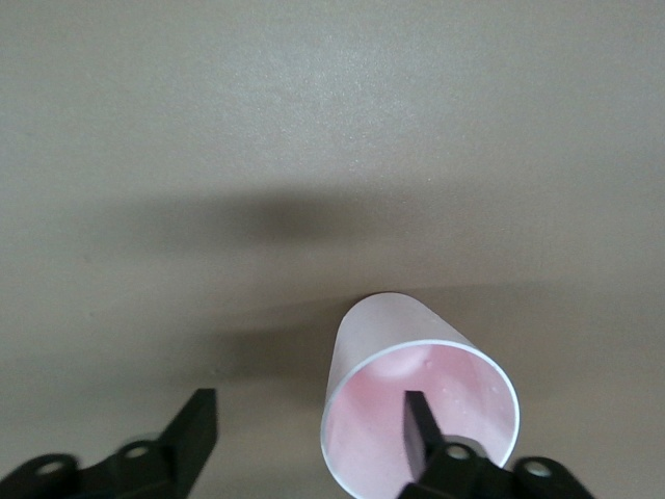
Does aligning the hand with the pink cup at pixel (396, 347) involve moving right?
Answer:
yes
